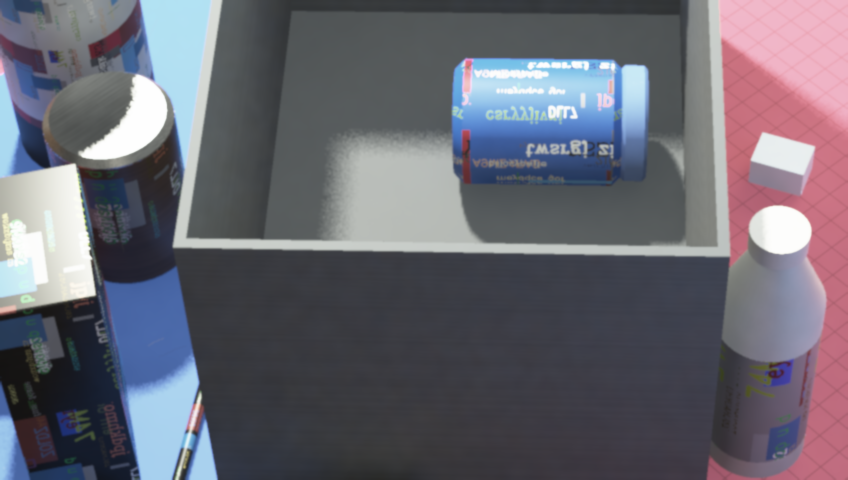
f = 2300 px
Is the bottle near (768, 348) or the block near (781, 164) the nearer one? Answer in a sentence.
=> The bottle near (768, 348) and the block near (781, 164) differ in depth, and the closer of them is the bottle.
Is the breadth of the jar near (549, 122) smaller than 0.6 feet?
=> yes
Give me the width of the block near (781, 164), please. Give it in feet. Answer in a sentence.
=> To fit around the block near (781, 164), the fingers should spread 0.1 feet.
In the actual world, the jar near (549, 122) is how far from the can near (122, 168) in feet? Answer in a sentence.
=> The segment joining the jar near (549, 122) and the can near (122, 168) has a length of 0.8 feet.
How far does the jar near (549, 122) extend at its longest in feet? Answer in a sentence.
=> The longest measurement of the jar near (549, 122) is around 0.4 feet.
